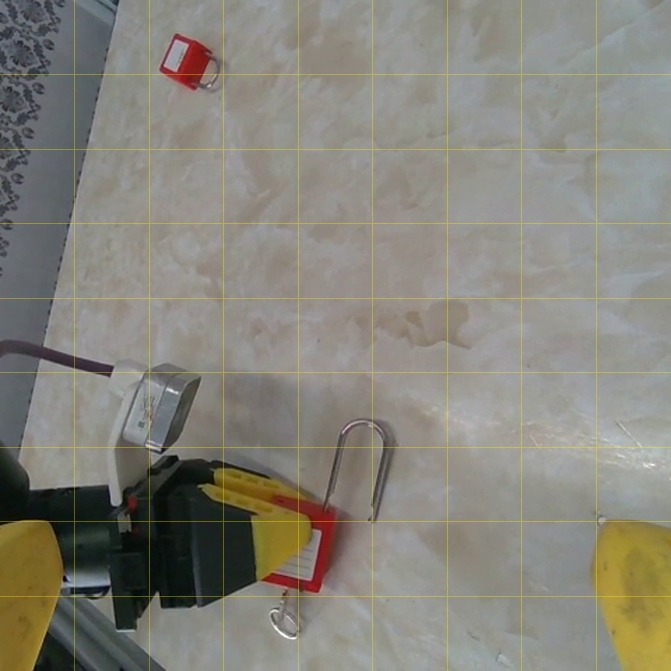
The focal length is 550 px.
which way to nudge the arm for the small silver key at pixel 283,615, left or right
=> Left.
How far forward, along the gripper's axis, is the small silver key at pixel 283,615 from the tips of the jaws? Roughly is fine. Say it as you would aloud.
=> One hundred sixty-four millimetres.
